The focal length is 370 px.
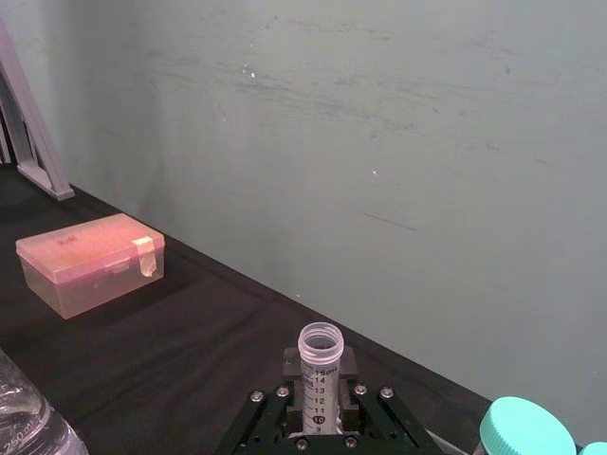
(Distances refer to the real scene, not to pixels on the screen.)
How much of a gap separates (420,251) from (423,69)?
1.046 feet

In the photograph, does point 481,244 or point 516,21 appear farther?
point 481,244

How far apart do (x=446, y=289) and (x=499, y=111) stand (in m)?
0.325

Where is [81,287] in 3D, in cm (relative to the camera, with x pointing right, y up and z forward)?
(-20.8, -5.6, 34.9)

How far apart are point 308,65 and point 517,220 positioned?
1.505 feet

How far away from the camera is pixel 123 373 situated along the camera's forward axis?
1.014 feet

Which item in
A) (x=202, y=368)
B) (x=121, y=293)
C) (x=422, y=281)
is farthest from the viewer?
(x=422, y=281)

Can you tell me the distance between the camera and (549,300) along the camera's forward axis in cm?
60.1

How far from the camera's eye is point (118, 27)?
3.147 feet

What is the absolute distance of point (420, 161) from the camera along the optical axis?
648mm

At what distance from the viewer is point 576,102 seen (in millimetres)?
499

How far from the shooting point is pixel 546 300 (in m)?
0.604

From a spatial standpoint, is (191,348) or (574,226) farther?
(574,226)

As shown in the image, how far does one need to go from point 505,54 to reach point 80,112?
3.959ft

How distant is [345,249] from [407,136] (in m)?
0.267

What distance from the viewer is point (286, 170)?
809mm

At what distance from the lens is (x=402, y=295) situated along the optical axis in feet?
2.478

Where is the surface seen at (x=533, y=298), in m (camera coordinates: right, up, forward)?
(0.384, -0.116, 0.615)

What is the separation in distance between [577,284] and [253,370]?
52.7 cm

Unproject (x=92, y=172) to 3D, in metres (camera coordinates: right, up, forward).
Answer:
(-0.722, 0.191, 1.277)

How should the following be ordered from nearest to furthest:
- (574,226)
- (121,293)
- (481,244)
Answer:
1. (121,293)
2. (574,226)
3. (481,244)

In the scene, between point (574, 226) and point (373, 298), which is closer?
point (574, 226)

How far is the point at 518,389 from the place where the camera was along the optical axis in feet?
2.257
